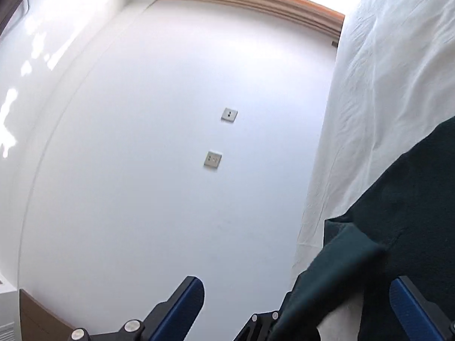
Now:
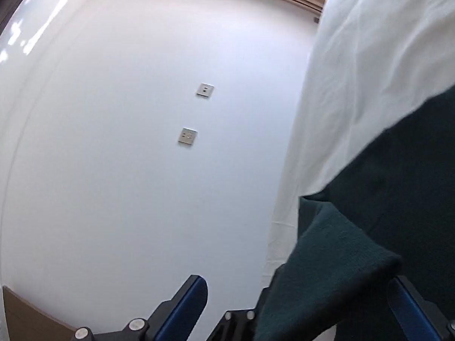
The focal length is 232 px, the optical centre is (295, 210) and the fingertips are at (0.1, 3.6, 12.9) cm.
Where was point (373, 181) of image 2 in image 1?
[392, 203]
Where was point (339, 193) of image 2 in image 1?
[362, 215]
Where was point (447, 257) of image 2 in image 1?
out of view
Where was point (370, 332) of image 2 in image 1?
out of view
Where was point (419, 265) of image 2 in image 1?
[432, 277]
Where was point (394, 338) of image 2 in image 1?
out of view
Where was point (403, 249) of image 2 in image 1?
[418, 263]
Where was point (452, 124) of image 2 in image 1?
out of view
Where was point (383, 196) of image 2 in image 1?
[401, 216]
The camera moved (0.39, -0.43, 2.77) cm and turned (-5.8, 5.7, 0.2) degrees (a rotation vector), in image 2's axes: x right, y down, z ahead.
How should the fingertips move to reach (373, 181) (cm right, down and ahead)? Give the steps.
Match in image 1: (392, 203)
Lens distortion: small
Without the rotation = (392, 203) rotated by (5.8, -5.7, -0.2) degrees = (366, 180)
Parallax in x = 366 - 373 = -7 px, too small to triangulate
Depth ~ 27.5 cm
Right of the camera ~ 9.7 cm
Down from the camera ~ -3.7 cm
Offset = (right, down, depth) - fingertips = (9.7, -3.7, 27.5) - (0.1, 3.6, 12.9) = (9.6, -7.3, 14.6) cm
Would closing now pinch that exact spot? no
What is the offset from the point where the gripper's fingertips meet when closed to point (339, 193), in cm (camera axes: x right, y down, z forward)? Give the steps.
Match in image 1: (362, 215)
Lens distortion: small
Without the rotation = (362, 215) rotated by (5.8, -5.7, -0.2) degrees = (338, 191)
Parallax in y = 191 - 193 = -2 px, too small to triangulate
Depth ~ 34.0 cm
Right of the camera ~ 6.6 cm
Down from the camera ~ -2.6 cm
Offset = (right, down, depth) - fingertips = (6.6, -2.6, 34.0) - (0.1, 3.6, 12.9) = (6.5, -6.2, 21.1) cm
Would closing now pinch that exact spot? no
